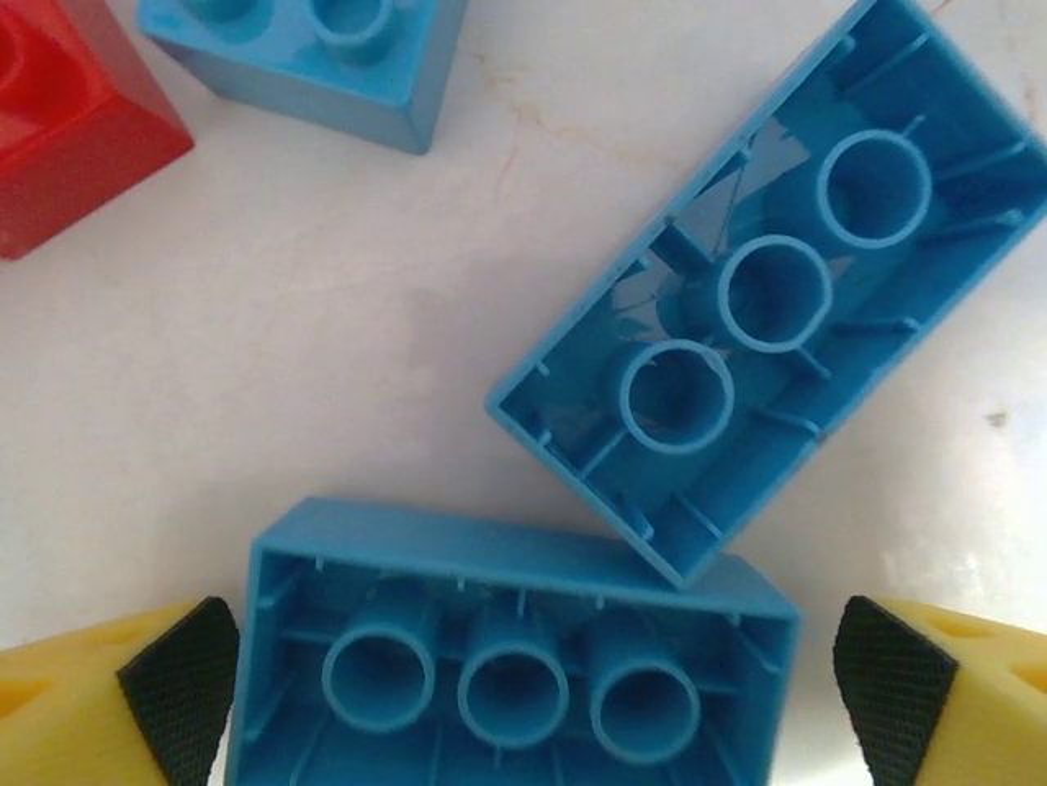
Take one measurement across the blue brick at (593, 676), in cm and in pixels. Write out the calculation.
Actual span ≈ 6.3 cm
Edge pixels: (245, 638), (783, 697)
Span in pixels = √((783 - 245)² + (697 - 638)²) = 541 px
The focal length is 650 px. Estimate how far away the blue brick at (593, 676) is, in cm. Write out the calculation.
Distance from the camera = focal length · actual span / span in pixels = 650 · 6.3 / 541 = 7.6 cm
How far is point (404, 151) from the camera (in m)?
0.093
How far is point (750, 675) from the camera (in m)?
0.080
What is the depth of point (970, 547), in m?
0.101
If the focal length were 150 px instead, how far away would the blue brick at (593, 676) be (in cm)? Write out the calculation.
Distance from the camera = focal length · actual span / span in pixels = 150 · 6.3 / 541 = 1.7 cm
